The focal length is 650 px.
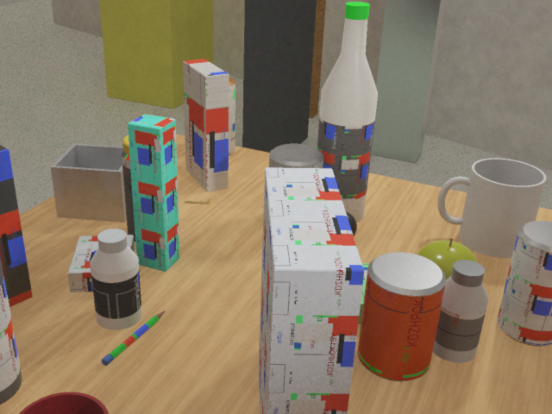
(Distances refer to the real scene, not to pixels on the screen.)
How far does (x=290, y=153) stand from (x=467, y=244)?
0.886 feet

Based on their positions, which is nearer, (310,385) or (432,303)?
(310,385)

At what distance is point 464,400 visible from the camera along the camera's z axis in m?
0.633

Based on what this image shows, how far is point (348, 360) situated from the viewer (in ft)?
1.480

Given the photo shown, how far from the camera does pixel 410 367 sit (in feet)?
2.099

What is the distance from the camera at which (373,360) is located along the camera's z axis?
64.7 cm

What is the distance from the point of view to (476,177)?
0.857 metres

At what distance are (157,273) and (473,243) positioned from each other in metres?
0.422

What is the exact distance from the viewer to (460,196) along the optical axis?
103.7 centimetres

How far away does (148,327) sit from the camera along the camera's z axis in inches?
27.58

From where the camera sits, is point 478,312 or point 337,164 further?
point 337,164

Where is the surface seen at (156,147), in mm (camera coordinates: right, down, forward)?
(-136, -67, 733)

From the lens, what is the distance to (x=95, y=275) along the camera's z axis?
0.676 m

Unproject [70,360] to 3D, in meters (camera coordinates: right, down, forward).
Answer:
(-0.211, 0.158, 0.654)

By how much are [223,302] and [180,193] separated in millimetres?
297

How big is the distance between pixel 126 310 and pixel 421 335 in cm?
30.9

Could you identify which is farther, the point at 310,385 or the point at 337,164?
the point at 337,164

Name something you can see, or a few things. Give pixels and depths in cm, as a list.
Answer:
- box (307, 295): 42.5 cm
- bottle (116, 281): 67.4 cm
